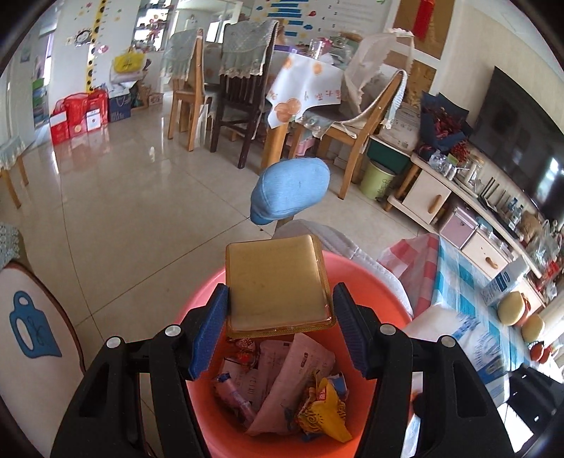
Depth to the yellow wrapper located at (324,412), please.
15.4 centimeters

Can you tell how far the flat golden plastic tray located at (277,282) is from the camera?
11.9 centimeters

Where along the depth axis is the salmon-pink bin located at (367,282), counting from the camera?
20.5 centimeters

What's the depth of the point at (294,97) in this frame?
94.7 centimeters

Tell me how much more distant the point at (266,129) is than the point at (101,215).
41.6 centimeters

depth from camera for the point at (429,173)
107.7 centimeters

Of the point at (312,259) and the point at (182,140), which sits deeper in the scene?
The point at (182,140)

